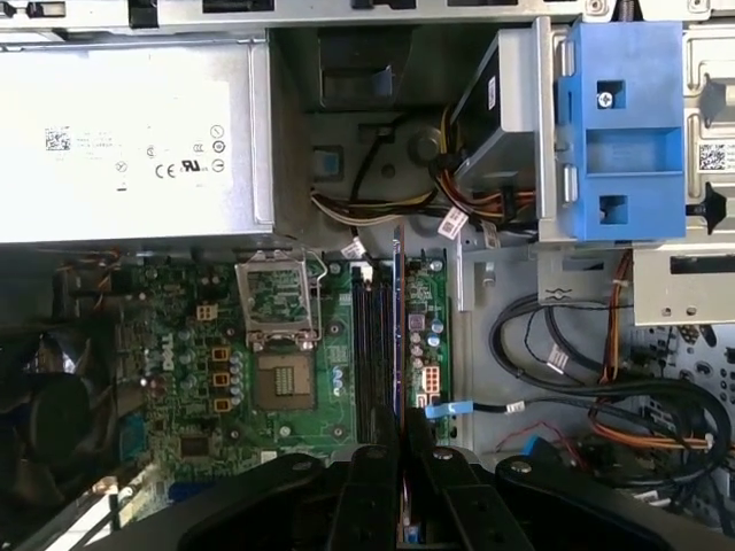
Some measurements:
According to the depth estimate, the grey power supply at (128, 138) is 180 mm from the camera.
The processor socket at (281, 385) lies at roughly 325 mm from the camera.
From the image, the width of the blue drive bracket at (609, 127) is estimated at 45 mm.
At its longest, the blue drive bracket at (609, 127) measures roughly 81 mm.
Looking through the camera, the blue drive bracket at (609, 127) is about 168 mm away.
